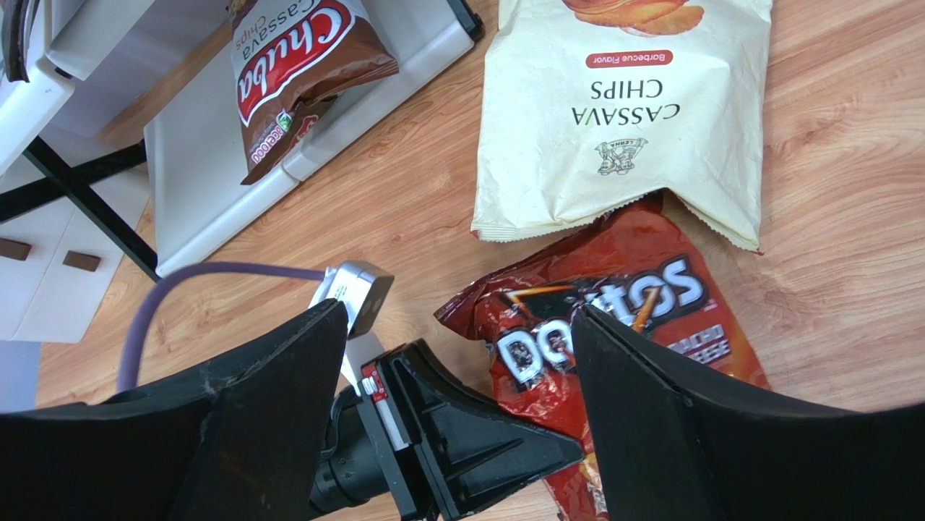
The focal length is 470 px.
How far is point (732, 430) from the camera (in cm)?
6.1
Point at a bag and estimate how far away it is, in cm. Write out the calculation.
Location: (624, 78)
Edge pixels: (482, 115), (762, 125)
Size in the image = sqrt((762 - 482)**2 + (125 - 115)**2) = 280 px
True size ~ 17.3 cm
Distance = focal length * true size / size in the image = 470 * 17.3 / 280 = 29.0 cm
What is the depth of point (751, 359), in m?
0.248
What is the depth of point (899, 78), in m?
0.268
